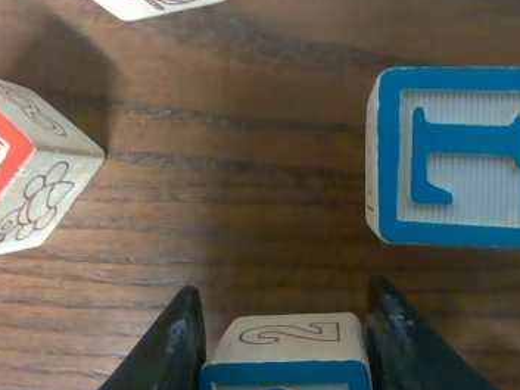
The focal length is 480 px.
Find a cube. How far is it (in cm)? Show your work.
Pixel: (285, 370)
Edge pixels: (206, 364), (367, 364)
Size in the image = 367 - 206 = 161 px
True size: about 2.6 cm
Depth = focal length * true size / size in the image = 480 * 2.6 / 161 = 7.8 cm
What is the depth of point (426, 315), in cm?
10.8
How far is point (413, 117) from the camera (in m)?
0.082
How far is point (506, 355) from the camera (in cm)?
10.5
